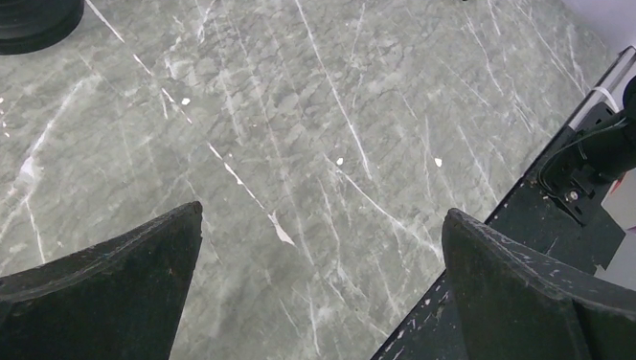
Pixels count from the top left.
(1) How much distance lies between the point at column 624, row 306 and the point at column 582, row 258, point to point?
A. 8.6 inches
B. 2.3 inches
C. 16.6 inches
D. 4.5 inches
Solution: C. 16.6 inches
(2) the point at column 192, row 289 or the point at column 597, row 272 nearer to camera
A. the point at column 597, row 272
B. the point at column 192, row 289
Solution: B. the point at column 192, row 289
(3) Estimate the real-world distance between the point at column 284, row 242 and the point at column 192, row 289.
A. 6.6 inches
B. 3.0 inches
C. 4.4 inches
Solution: B. 3.0 inches
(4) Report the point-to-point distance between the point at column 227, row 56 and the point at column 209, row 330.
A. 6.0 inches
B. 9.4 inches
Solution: B. 9.4 inches
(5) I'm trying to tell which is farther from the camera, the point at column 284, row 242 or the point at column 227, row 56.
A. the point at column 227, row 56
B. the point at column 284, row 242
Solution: A. the point at column 227, row 56
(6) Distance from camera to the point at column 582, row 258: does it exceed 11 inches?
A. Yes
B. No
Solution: A. Yes
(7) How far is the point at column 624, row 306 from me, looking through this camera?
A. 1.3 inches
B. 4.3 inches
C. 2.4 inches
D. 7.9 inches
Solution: C. 2.4 inches
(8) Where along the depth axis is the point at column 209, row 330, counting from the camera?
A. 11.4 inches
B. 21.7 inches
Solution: A. 11.4 inches
